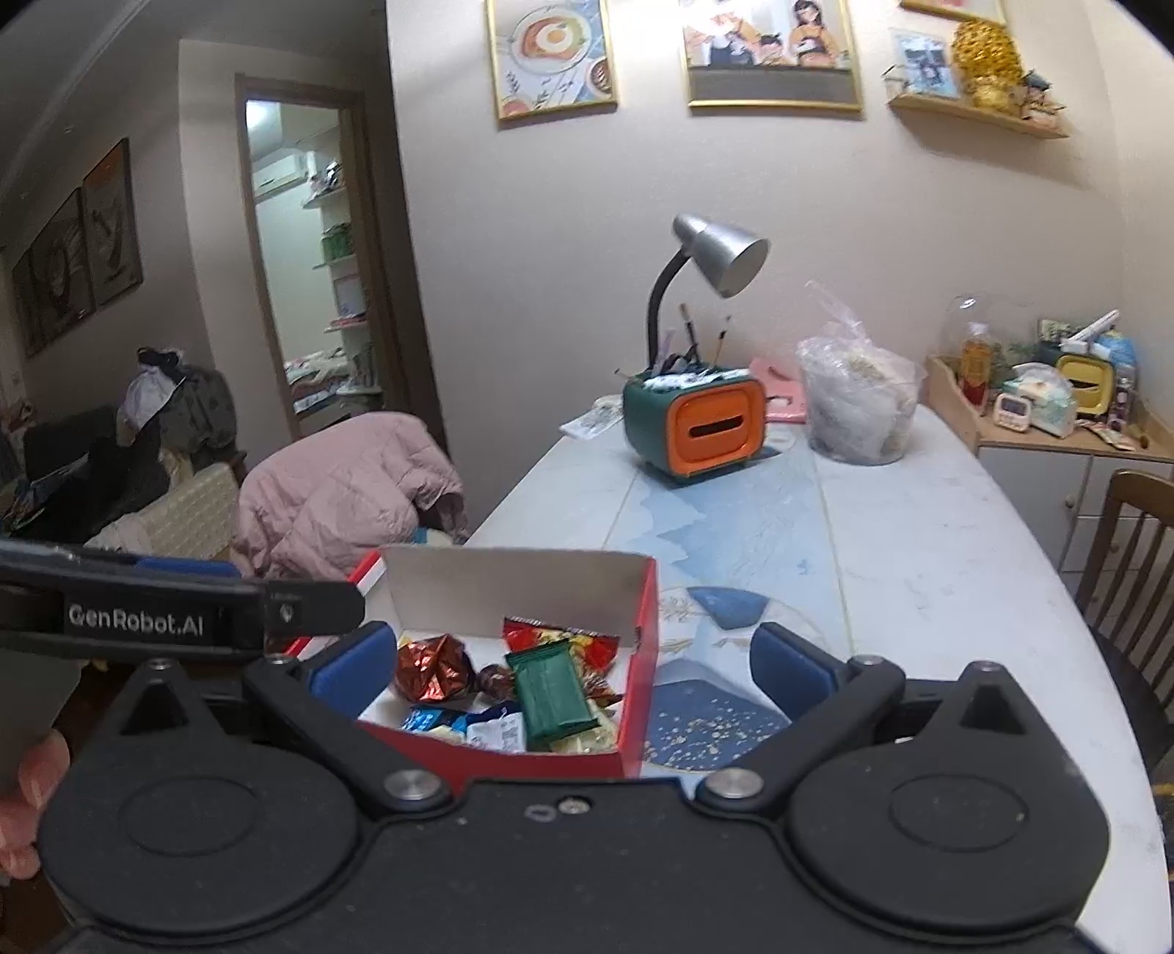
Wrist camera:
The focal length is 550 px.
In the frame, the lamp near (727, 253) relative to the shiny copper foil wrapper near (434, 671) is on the right.
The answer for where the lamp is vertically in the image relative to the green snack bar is up.
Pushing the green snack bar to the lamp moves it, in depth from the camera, farther
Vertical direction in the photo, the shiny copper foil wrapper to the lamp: up.
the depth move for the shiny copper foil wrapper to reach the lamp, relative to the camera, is farther
